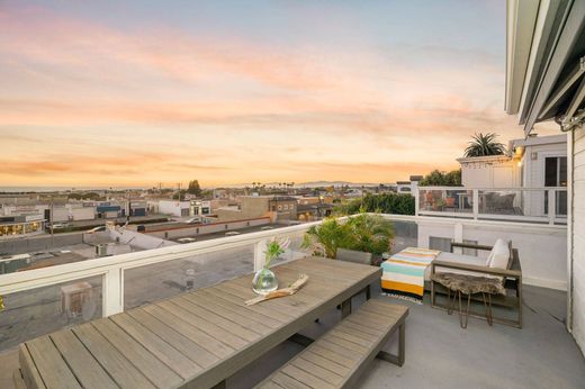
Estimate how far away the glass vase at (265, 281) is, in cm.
231.4
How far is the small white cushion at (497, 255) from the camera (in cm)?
349.2
